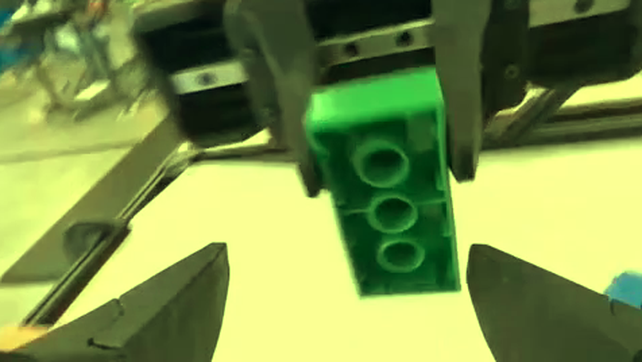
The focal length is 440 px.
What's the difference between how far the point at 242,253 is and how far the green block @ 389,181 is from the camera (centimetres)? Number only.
36.9
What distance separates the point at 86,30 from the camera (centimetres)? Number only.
424.4
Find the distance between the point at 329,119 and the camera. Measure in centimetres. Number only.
11.1
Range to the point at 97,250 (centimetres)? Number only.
52.5
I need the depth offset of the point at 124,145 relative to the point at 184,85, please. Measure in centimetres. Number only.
319.3
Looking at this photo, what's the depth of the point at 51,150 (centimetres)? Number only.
362.6
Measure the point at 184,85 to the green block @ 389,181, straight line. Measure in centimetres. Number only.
11.0
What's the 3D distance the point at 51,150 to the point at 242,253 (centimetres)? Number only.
385.0
